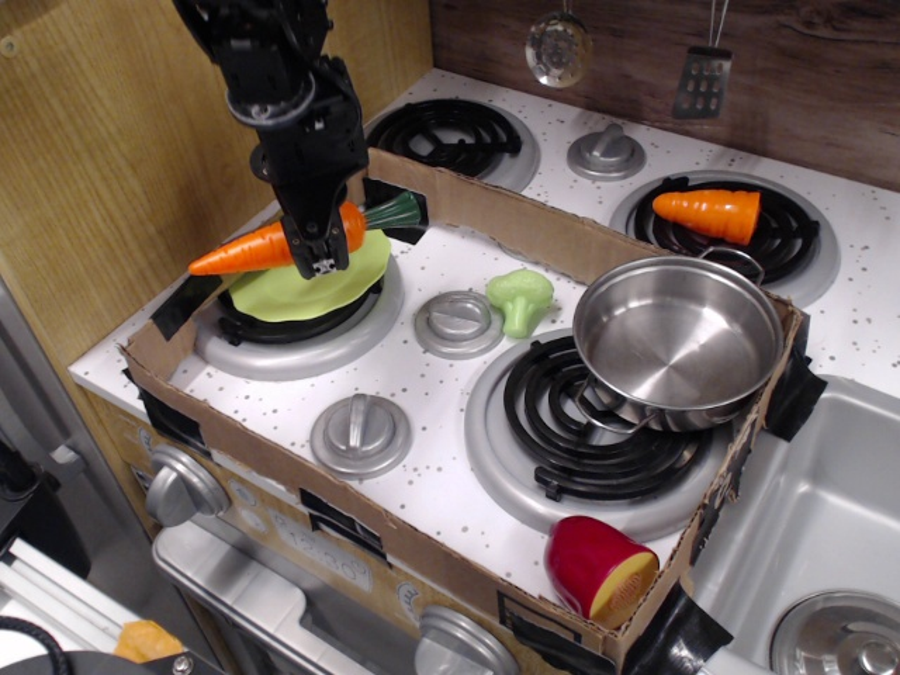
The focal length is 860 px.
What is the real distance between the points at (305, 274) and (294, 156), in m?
0.070
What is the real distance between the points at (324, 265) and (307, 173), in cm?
4.3
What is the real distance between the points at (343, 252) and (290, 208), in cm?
4.3
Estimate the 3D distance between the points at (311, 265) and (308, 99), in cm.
10.0
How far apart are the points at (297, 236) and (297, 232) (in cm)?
0.2
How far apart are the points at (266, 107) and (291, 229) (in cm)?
6.3
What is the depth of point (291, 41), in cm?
33.8
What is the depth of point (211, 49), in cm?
35.5
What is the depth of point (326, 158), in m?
0.397
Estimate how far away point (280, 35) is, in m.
0.340
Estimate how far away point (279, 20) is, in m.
0.344
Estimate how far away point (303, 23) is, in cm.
34.1
